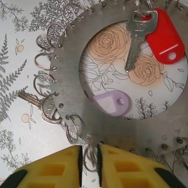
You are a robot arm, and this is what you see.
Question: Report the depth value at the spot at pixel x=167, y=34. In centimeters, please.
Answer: 12 cm

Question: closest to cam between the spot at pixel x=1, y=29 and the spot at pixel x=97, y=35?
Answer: the spot at pixel x=97, y=35

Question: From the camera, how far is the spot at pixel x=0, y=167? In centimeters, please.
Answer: 14 cm

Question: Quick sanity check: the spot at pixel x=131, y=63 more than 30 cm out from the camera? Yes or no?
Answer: no

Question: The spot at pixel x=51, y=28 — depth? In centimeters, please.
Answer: 15 cm

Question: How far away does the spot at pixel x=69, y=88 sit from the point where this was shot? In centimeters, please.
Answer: 14 cm

